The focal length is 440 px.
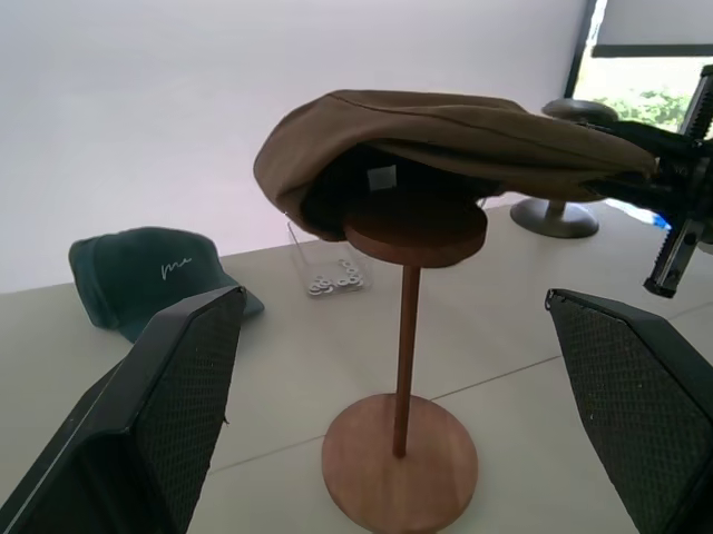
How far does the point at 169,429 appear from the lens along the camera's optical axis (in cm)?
6.6

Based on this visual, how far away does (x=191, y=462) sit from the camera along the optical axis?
72mm

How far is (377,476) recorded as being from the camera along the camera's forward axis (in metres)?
0.366

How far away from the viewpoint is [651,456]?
70 mm

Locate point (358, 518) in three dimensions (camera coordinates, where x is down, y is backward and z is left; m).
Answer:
(0.195, -0.339, -0.001)

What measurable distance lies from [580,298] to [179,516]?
8.6 centimetres

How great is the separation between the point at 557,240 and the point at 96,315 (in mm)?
714

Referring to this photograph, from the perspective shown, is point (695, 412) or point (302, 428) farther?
point (302, 428)

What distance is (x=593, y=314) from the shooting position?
87 mm

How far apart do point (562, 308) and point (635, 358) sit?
0.026 metres

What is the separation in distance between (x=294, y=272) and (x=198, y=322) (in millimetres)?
573

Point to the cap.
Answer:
[446, 138]

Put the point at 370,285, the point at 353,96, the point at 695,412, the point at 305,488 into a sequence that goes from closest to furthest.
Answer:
the point at 695,412 → the point at 353,96 → the point at 305,488 → the point at 370,285

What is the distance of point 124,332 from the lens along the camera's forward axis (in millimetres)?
521

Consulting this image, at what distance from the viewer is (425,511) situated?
13.46 inches

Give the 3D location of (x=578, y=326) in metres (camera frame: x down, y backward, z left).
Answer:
(0.012, -0.092, -0.047)

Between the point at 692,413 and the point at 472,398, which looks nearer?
the point at 692,413

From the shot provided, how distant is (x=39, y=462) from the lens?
57 mm
